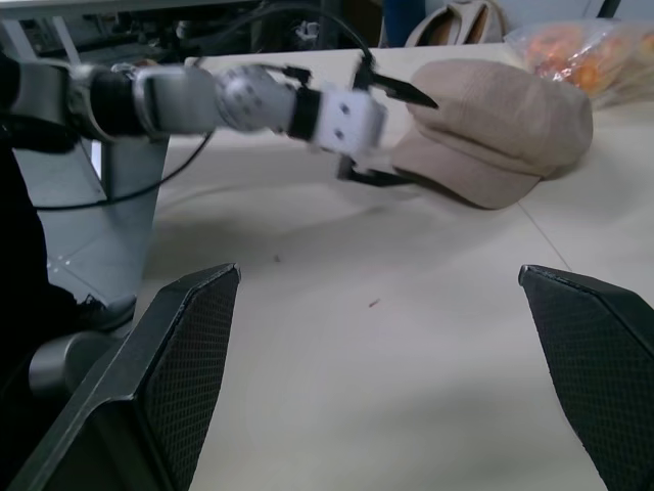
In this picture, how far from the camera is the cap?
0.412 m.

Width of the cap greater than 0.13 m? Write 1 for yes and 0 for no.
1

